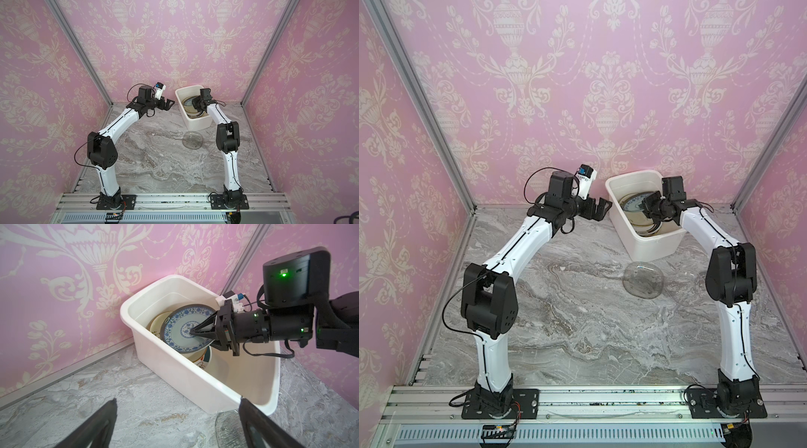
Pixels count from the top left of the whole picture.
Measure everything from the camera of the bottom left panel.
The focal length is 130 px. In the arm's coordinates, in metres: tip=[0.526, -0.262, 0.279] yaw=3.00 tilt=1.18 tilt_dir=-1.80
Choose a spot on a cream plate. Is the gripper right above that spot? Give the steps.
Cream plate: at (158, 321)
Going straight down, the gripper lands at: (153, 435)
Offset right in the picture ≈ -0.021 m (as if seen from straight overhead; perspective puts the point's pixel right of the landing spot)
Offset up in the picture ≈ 0.262 m
Picture right, in the arm's axes = (cos(yaw), sin(yaw)) = (cos(3.00), sin(3.00)) = (-0.990, 0.141)
Picture up, in the arm's axes = (-sin(yaw), cos(yaw)) = (-0.141, -0.990)
Move = offset right × picture right + offset up × picture up = -0.021 × (-0.990, 0.141) + 0.262 × (-0.141, -0.990) = (-0.016, -0.262) m
Goal = tip + move = (0.526, -0.262) + (-0.016, -0.262) = (0.510, -0.524) m
Distance to move = √((-0.016)² + (-0.262)²) = 0.262 m
Lined up (within 0.02 m)? 0.262 ≥ 0.02, so no
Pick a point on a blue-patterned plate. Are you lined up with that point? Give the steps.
Blue-patterned plate: at (180, 332)
Going straight down, the gripper lands at: (153, 435)
Offset right in the picture ≈ 0.041 m
Offset up in the picture ≈ 0.197 m
Picture right, in the arm's axes = (cos(yaw), sin(yaw)) = (cos(3.00), sin(3.00)) = (-0.990, 0.141)
Picture up, in the arm's axes = (-sin(yaw), cos(yaw)) = (-0.141, -0.990)
Move = offset right × picture right + offset up × picture up = 0.041 × (-0.990, 0.141) + 0.197 × (-0.141, -0.990) = (-0.068, -0.189) m
Goal = tip + move = (0.526, -0.262) + (-0.068, -0.189) = (0.458, -0.451) m
Distance to move = √((-0.068)² + (-0.189)²) = 0.201 m
Lined up (within 0.02 m)? 0.201 ≥ 0.02, so no
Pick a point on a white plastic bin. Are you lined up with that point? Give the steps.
White plastic bin: at (184, 378)
Going straight down, the gripper lands at: (153, 435)
Offset right in the picture ≈ 0.050 m
Offset up in the picture ≈ 0.086 m
Picture right, in the arm's axes = (cos(yaw), sin(yaw)) = (cos(3.00), sin(3.00)) = (-0.990, 0.141)
Picture up, in the arm's axes = (-sin(yaw), cos(yaw)) = (-0.141, -0.990)
Move = offset right × picture right + offset up × picture up = 0.050 × (-0.990, 0.141) + 0.086 × (-0.141, -0.990) = (-0.062, -0.078) m
Goal = tip + move = (0.526, -0.262) + (-0.062, -0.078) = (0.464, -0.340) m
Distance to move = √((-0.062)² + (-0.078)²) = 0.100 m
Lined up (within 0.02 m)? 0.100 ≥ 0.02, so no
